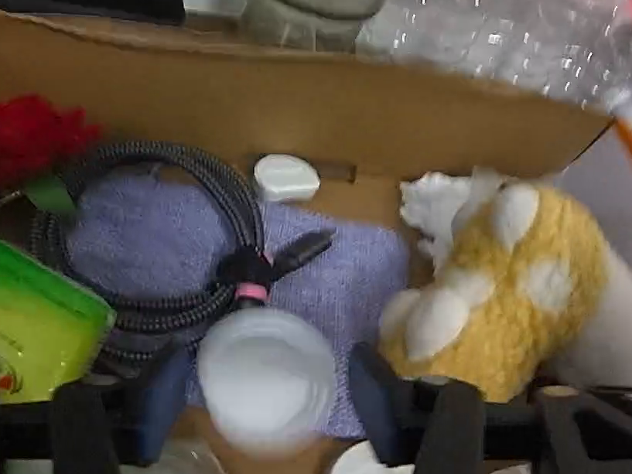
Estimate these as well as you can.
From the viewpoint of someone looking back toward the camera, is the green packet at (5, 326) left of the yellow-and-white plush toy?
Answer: no
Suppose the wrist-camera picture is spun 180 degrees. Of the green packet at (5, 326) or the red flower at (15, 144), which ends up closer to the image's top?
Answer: the green packet
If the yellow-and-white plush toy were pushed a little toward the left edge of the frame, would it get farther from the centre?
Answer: no
